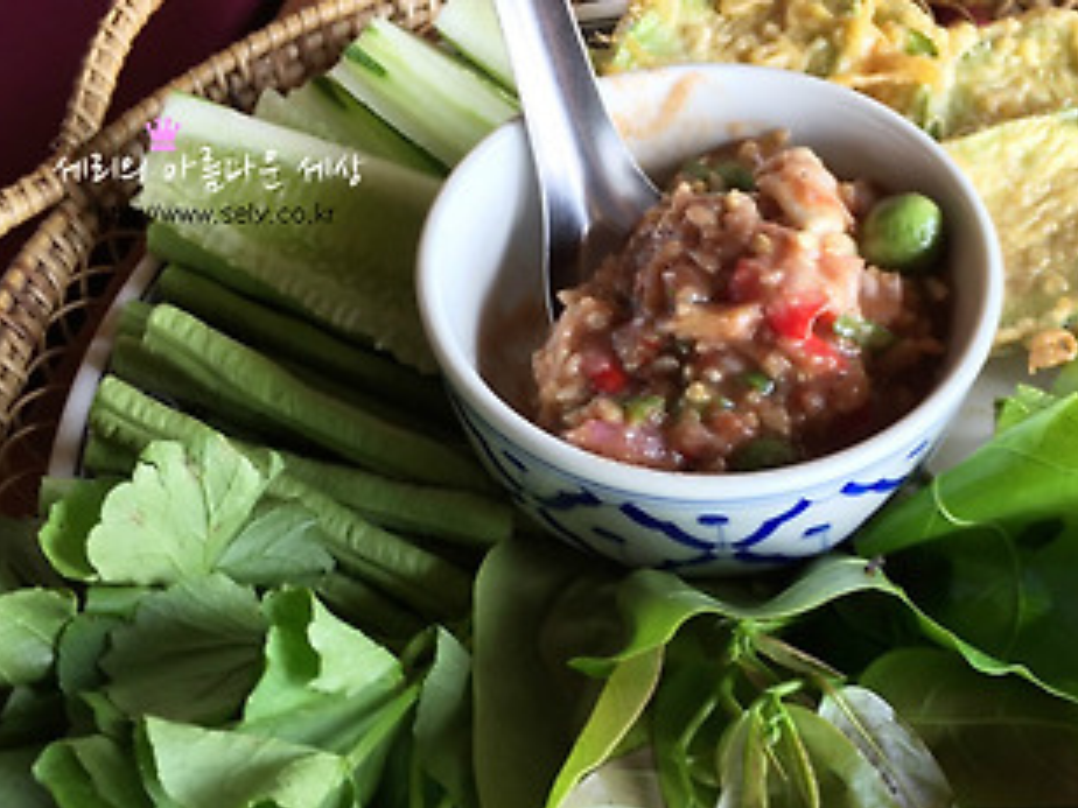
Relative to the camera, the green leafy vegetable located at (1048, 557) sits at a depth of forty centimetres.
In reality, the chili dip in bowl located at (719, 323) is ten centimetres wide.
